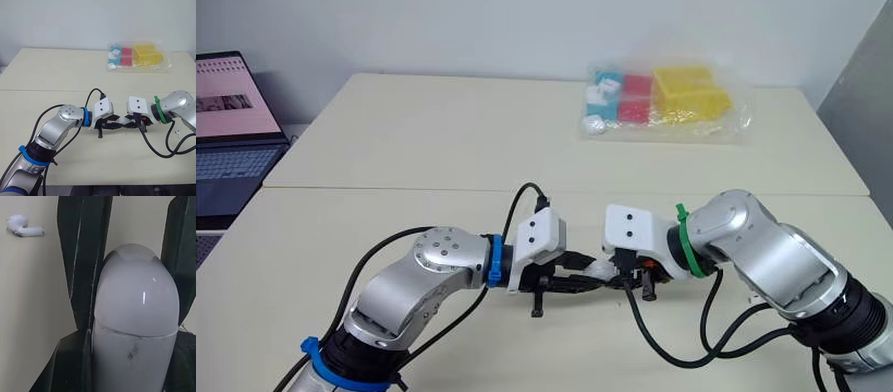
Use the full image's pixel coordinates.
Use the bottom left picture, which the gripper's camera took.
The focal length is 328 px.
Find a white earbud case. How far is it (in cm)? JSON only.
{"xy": [134, 336], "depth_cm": 7.2}
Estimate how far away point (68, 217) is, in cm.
8.9
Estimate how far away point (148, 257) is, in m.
0.087
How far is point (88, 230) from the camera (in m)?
0.089
